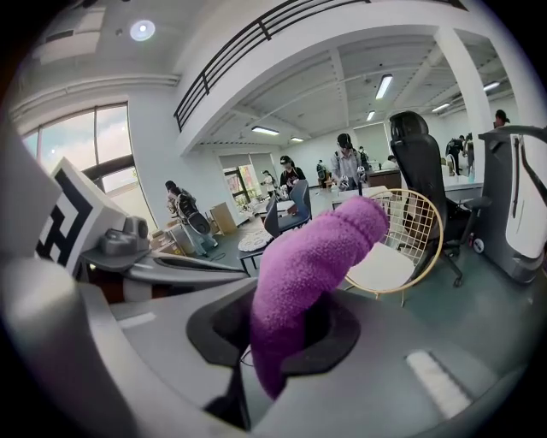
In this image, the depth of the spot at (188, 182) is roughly 3.1 m.
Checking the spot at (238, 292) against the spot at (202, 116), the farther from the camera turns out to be the spot at (202, 116).
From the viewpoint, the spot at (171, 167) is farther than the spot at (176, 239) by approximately 0.4 m.
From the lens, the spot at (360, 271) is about 0.5 m away.
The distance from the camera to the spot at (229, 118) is 2.4 m.
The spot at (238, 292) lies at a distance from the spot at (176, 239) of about 3.0 m.
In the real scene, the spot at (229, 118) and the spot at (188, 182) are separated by 2.0 m, point to point.
